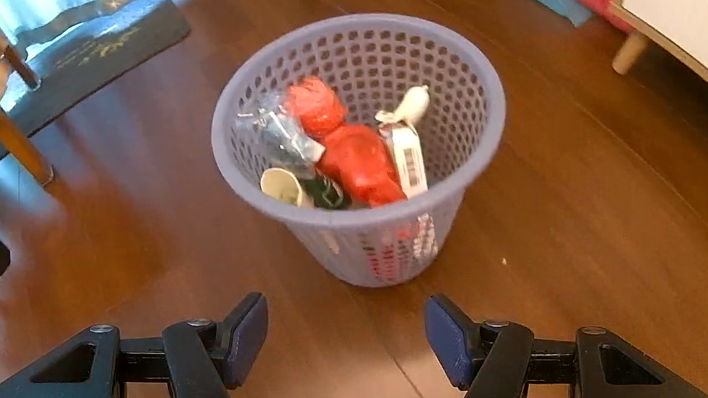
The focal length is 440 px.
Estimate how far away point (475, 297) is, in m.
0.458
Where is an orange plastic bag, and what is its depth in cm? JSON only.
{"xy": [355, 157], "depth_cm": 39.3}
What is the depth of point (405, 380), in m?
0.446
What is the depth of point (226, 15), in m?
0.913
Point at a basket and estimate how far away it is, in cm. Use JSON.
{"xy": [368, 58], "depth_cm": 40.9}
